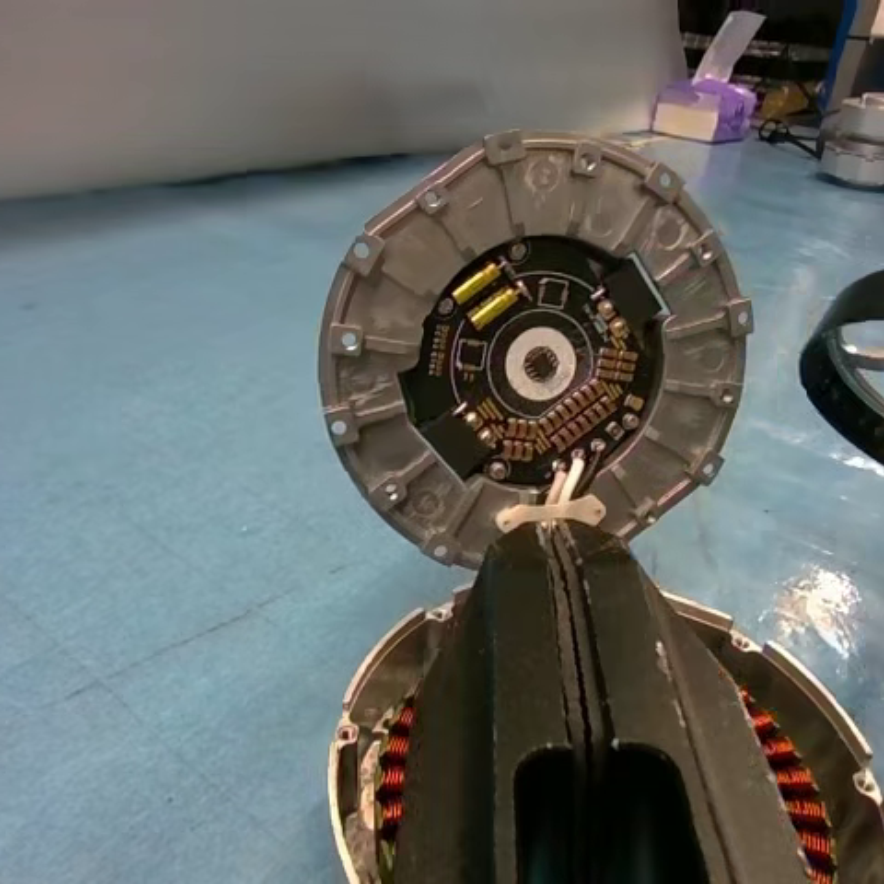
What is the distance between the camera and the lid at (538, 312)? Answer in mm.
144 millimetres
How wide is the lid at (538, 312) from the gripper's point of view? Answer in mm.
84 millimetres
